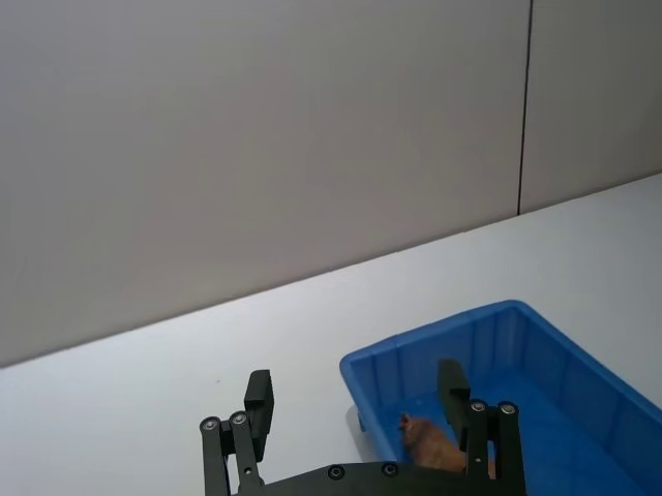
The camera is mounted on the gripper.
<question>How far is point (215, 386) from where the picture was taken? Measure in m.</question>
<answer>0.427</answer>
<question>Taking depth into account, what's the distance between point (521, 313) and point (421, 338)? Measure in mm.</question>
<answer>94</answer>
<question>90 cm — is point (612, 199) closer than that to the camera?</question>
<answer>Yes</answer>
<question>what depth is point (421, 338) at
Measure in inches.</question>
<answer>13.7</answer>
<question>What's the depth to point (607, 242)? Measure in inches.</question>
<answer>22.1</answer>
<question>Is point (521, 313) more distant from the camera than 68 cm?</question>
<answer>No</answer>
